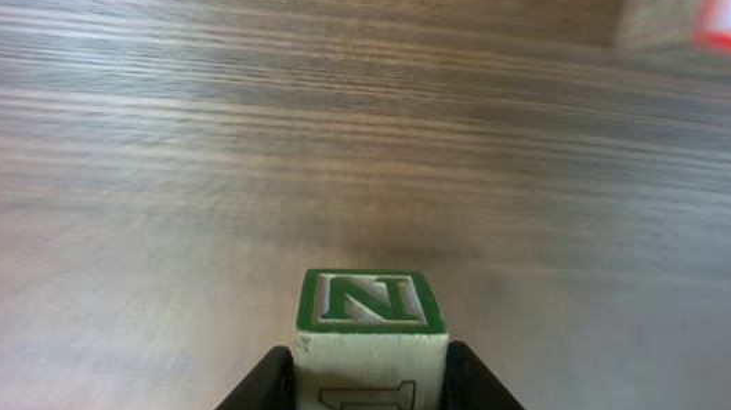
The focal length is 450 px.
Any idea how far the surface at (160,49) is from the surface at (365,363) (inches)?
3.7 inches

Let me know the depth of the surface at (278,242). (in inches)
5.2 inches

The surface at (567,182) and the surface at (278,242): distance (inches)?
3.4 inches

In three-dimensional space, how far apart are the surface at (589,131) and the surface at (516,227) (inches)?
1.4 inches

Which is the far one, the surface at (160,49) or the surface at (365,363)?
the surface at (160,49)

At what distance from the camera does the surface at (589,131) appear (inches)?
5.1 inches

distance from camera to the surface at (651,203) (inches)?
5.3 inches

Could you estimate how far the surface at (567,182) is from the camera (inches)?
5.2 inches

